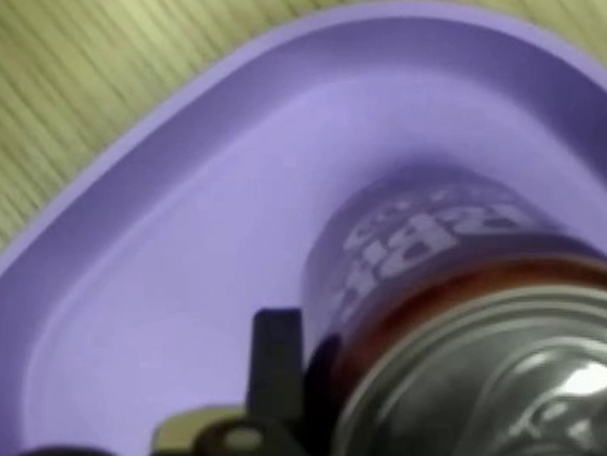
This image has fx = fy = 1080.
How far into the scene is the spot at x=597, y=12, counting from the camera? [millimeters] Leave out the unit.
230
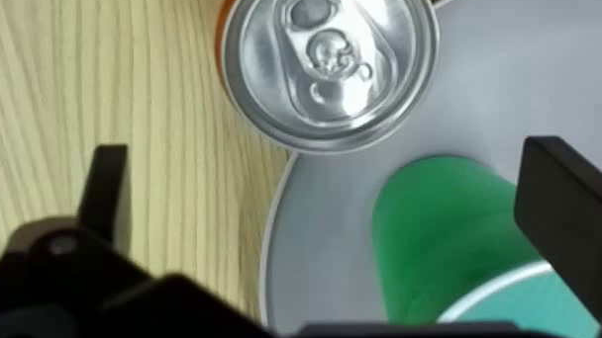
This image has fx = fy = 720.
How far into the scene is the orange can at x=331, y=46, counting from the camera? [millimeters] Leave out the unit.
179
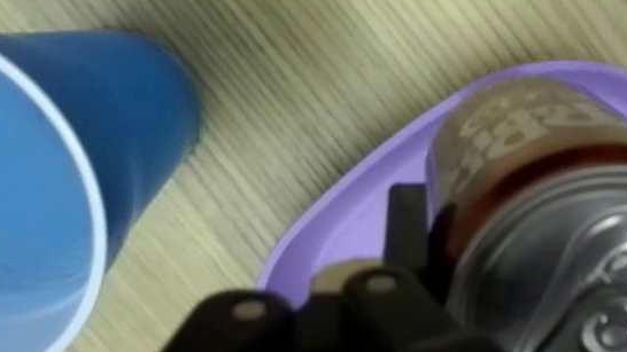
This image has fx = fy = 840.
How far into the scene is the can at x=619, y=286, counting from the camera? [millimeters] Leave out the unit.
134
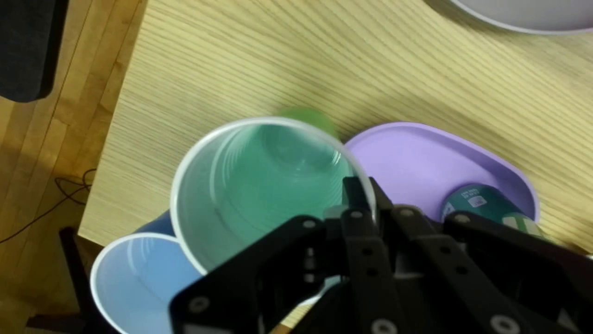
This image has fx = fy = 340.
How far into the scene is the spot at x=58, y=77, counting from the camera? [millimeters] Leave out the unit.
1043
